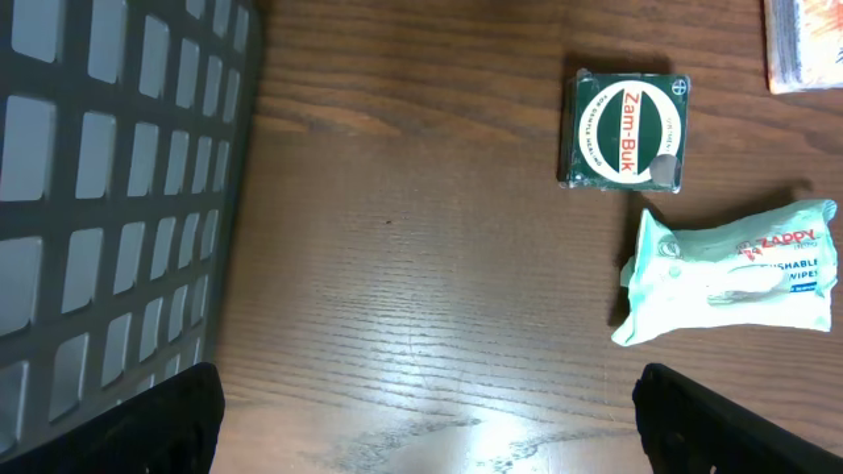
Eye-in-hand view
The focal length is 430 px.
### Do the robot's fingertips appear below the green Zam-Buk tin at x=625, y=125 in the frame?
Yep.

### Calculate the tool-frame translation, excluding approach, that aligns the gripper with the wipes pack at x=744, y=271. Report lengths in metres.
Right: 0.170 m; down: 0.043 m.

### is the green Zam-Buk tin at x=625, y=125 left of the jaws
Nope.

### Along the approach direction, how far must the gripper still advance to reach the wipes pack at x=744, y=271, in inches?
Approx. 4.9 in.

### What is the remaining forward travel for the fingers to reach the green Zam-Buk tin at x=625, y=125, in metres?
Approx. 0.165 m.

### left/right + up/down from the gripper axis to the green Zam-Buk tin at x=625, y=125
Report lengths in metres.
Right: 0.110 m; up: 0.025 m.

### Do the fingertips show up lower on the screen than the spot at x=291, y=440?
Nope.

